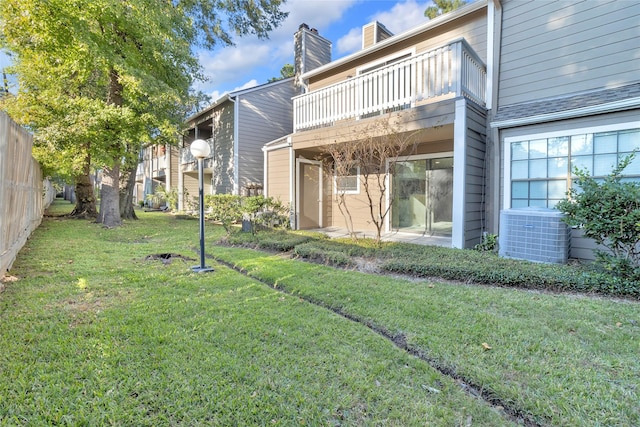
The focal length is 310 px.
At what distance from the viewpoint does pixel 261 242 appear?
7.20 m

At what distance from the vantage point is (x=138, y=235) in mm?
9039

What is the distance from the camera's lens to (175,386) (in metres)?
2.10

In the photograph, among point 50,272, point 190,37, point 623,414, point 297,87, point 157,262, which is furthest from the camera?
point 297,87

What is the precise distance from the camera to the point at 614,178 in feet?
14.1

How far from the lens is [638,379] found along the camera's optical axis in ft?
7.22

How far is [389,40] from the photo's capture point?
8.24 m

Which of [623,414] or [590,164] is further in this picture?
[590,164]

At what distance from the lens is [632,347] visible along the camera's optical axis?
2625 millimetres

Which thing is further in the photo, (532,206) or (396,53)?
(396,53)

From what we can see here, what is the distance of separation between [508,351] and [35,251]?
26.0 ft

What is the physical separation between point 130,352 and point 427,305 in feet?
9.66

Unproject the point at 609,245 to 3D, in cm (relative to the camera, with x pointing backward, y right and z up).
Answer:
(-424, 393, -43)

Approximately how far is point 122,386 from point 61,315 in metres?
1.69

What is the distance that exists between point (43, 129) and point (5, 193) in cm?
637

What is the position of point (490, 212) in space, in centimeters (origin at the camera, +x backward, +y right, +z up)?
(-654, 357, 2)

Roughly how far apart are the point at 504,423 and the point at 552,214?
432cm

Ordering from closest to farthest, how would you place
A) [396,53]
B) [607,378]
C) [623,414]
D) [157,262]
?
[623,414], [607,378], [157,262], [396,53]

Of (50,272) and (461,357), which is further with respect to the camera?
(50,272)

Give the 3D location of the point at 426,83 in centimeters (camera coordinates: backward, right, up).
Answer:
(-625, 213, 260)

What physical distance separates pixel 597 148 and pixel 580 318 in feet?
11.8

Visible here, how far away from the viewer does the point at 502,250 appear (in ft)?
18.5

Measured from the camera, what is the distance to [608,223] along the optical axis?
4.06 m
